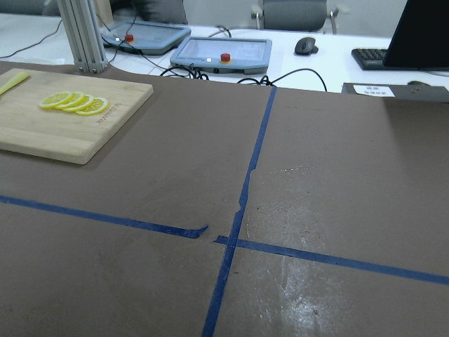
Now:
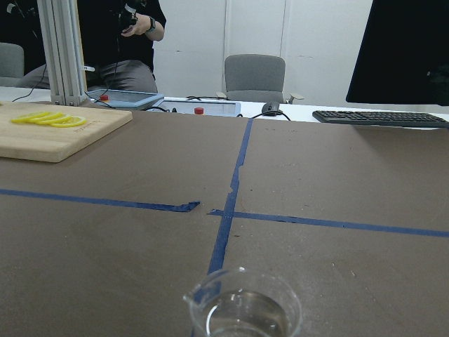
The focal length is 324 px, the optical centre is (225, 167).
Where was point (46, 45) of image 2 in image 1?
[63, 11]
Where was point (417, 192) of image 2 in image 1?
[424, 214]
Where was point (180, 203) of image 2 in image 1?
[190, 227]
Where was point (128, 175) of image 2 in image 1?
[146, 184]
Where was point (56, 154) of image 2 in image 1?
[82, 158]
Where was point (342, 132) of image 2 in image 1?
[369, 111]
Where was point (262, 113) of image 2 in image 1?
[295, 53]
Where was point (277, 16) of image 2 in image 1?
out of view
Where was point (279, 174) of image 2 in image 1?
[289, 183]
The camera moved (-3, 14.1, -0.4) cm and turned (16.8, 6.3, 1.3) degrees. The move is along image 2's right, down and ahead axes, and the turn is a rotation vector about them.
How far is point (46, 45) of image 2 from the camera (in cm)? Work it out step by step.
In image 1: (63, 11)
Lens distortion: small
Without the rotation = (63, 11) rotated by (-16.8, -6.3, -1.3) degrees = (31, 114)
Parallax in y = 114 - 45 = 69 px
Pixels from centre = 114 - 167 = -53 px
Depth = (focal length · move down - pixels from centre · move ahead) / parallax = (324 · 14.1 - (-53) · (-0.4)) / 69 = (4568.4 - 21.2) / 69 = 4547.2 / 69 = 65.9 cm
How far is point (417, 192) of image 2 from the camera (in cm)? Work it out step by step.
In image 1: (424, 214)
Lens distortion: small
Without the rotation = (424, 214) rotated by (-16.8, -6.3, -1.3) degrees = (394, 308)
Parallax in y = 308 - 192 = 116 px
Pixels from centre = 308 - 167 = 141 px
Depth = (focal length · move down - pixels from centre · move ahead) / parallax = (324 · 14.1 - 141 · (-0.4)) / 116 = (4568.4 - (-56.4)) / 116 = 4624.8 / 116 = 39.9 cm
